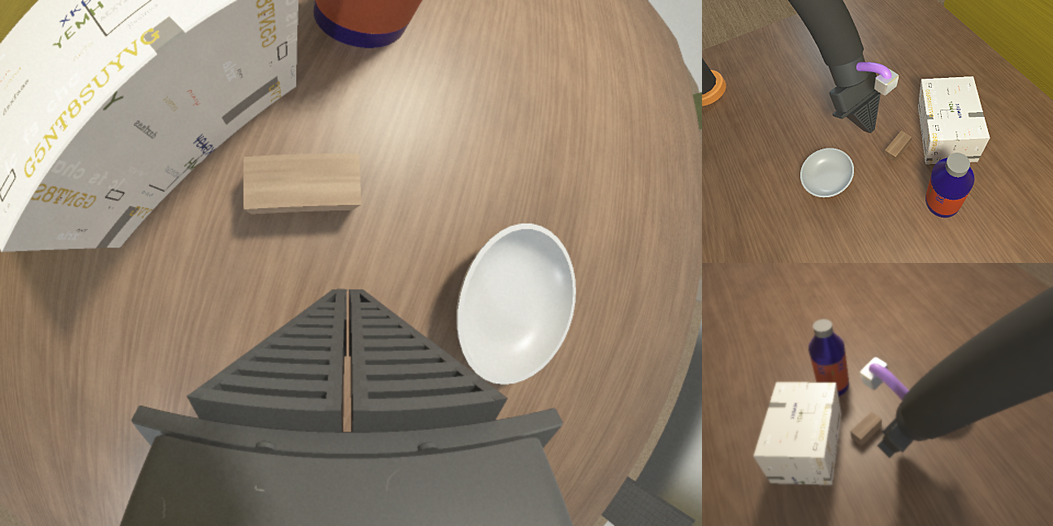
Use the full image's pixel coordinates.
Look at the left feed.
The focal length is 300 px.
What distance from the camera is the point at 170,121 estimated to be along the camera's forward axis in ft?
0.29

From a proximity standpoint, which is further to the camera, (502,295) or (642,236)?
(642,236)

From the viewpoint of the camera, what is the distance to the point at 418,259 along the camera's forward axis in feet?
0.53

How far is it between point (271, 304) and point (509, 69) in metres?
0.23

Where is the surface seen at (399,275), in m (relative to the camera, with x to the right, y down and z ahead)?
(0.026, 0.007, 0.161)

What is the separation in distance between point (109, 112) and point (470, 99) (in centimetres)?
18.9

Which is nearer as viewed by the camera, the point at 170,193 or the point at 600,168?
the point at 170,193

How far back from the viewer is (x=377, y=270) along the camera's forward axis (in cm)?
15.9

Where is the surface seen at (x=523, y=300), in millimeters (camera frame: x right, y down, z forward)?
(111, 24, 173)

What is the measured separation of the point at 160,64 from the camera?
62mm

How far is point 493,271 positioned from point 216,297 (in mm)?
157

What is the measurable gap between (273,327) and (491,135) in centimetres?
17.4

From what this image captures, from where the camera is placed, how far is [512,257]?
16.8 cm

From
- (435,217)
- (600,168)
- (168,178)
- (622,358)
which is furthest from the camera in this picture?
(622,358)

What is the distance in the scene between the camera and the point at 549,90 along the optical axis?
175 mm

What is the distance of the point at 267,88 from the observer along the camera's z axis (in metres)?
0.12

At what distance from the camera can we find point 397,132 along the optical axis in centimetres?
15.6

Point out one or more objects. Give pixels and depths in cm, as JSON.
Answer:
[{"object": "block", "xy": [302, 183], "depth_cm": 12.9}, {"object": "box", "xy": [126, 108], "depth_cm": 6.5}, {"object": "bowl", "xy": [515, 303], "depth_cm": 17.2}]
